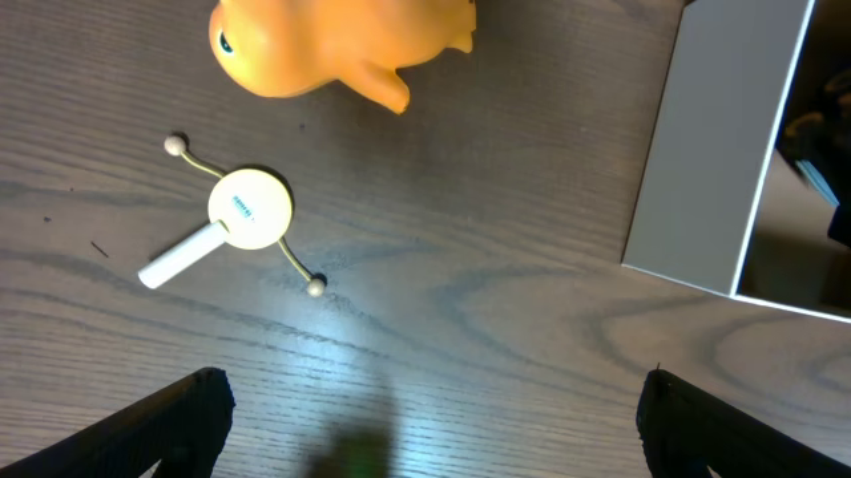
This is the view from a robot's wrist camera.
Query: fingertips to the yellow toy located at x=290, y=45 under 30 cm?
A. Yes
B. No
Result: A.
